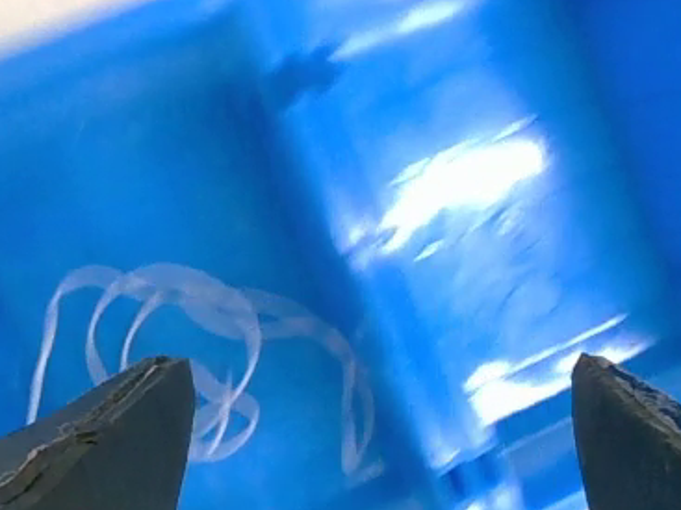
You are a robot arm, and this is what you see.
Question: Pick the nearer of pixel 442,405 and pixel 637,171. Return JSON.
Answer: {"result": "pixel 442,405"}

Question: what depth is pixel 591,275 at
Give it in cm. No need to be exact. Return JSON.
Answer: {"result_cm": 37}

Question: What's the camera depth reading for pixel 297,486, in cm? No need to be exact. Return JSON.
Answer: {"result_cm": 36}

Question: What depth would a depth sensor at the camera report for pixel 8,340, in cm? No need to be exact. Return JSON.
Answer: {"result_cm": 34}

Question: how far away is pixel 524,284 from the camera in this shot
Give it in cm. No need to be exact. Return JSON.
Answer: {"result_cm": 36}

